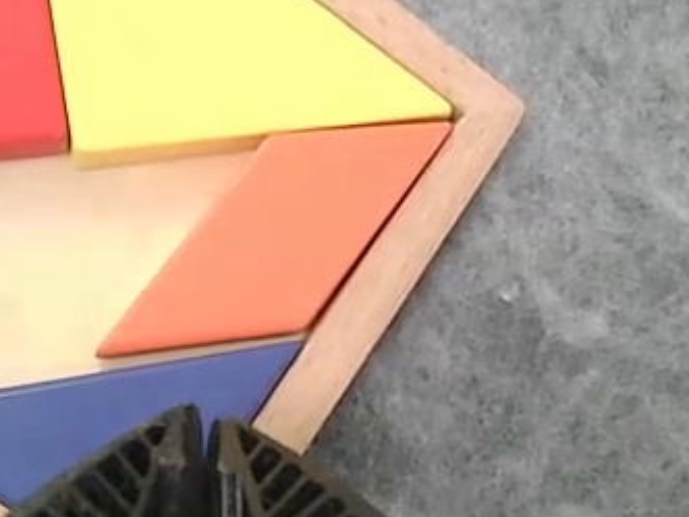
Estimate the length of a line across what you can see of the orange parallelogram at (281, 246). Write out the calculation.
Actual size ≈ 2.5 cm
Edges: (220, 198), (336, 289)
Size in the image = √((336 - 220)² + (289 - 198)²) = 147 px
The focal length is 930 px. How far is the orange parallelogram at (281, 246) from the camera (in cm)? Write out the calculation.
Distance from the camera = focal length · actual size / size in the image = 930 · 2.5 / 147 = 15.8 cm
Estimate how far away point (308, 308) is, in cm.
16.0
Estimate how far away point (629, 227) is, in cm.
18.7
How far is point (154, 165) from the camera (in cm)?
16.5
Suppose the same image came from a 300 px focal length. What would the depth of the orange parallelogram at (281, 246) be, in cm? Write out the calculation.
Distance from the camera = focal length · actual size / size in the image = 300 · 2.5 / 147 = 5.1 cm
